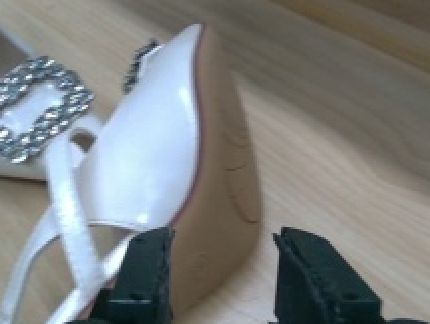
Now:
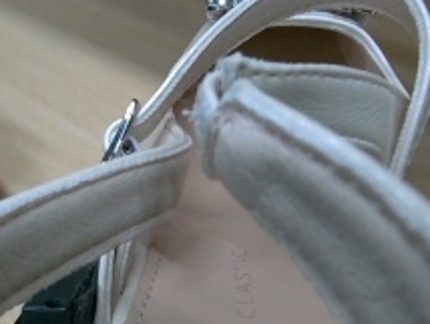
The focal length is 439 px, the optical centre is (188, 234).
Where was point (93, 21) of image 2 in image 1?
[191, 22]
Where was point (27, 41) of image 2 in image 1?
[131, 36]
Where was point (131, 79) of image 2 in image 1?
hidden
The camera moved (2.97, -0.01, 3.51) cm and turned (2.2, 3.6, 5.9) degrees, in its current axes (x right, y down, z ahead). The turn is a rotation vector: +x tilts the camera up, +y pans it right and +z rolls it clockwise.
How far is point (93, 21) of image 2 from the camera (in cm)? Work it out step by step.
Match in image 1: (191, 22)
Lens distortion: small
Without the rotation = (191, 22) rotated by (-2.2, -3.6, -5.9) degrees = (143, 44)
Parallax in x = 143 − 93 = 50 px
Pixels from centre = 143 − 188 = -45 px
Depth = (focal length × move right − pixels from centre × move ahead) / parallax = (439 × 2.97 − (-45) × 3.51) / 50 = (1303.83 − (-157.95)) / 50 = 1461.78 / 50 = 29.2 cm
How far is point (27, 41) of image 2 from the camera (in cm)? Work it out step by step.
Match in image 1: (131, 36)
Lens distortion: small
Without the rotation = (131, 36) rotated by (-2.2, -3.6, -5.9) degrees = (85, 62)
Parallax in x = 85 − 27 = 58 px
Pixels from centre = 85 − 188 = -103 px
Depth = (focal length × move right − pixels from centre × move ahead) / parallax = (439 × 2.97 − (-103) × 3.51) / 58 = (1303.83 − (-361.53)) / 58 = 1665.36 / 58 = 28.7 cm
